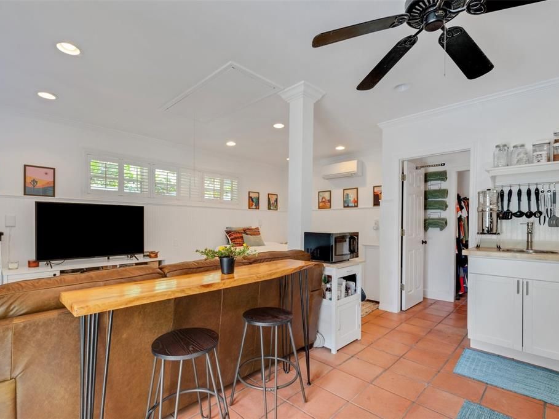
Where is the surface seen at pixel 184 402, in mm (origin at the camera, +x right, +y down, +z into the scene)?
(-596, 1208, 1721)

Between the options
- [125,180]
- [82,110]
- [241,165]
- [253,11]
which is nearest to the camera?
[253,11]

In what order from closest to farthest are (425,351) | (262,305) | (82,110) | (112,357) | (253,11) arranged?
(112,357)
(253,11)
(262,305)
(425,351)
(82,110)

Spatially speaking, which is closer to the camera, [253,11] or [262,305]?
[253,11]

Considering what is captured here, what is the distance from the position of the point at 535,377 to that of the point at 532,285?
2.33 feet

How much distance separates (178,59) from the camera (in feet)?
7.50

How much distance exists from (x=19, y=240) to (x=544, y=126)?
233 inches

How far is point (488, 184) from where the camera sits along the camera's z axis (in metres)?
3.03

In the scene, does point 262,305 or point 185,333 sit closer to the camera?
point 185,333

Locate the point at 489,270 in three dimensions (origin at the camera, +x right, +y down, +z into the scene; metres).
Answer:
(1.95, 0.56, 2.65)

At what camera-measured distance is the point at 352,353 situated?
257 centimetres

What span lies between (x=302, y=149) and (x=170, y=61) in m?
1.42

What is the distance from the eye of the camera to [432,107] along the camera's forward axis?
10.8ft

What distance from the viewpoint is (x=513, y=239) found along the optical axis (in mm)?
2934

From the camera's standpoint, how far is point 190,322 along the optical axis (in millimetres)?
1689

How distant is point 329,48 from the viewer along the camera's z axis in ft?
7.07

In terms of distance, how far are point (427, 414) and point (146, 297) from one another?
1887 mm

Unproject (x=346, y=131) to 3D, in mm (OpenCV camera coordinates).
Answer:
(985, -1161, 4145)

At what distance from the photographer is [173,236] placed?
4680mm

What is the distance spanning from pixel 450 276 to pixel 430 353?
2035mm

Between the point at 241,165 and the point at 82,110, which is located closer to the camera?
the point at 82,110

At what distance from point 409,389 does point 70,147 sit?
4737mm

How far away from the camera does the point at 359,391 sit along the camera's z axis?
2015 mm
